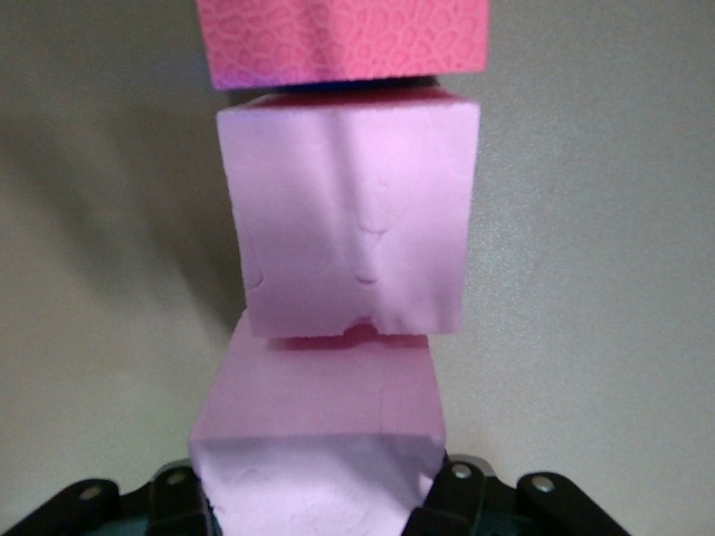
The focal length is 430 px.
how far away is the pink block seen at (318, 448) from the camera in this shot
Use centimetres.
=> 11.2 cm
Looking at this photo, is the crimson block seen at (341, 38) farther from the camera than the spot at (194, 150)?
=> no
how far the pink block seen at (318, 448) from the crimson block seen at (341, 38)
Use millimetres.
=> 97 mm
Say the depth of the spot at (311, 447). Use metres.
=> 0.111 m
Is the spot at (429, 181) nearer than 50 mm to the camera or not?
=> no
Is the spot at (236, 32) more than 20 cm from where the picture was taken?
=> no
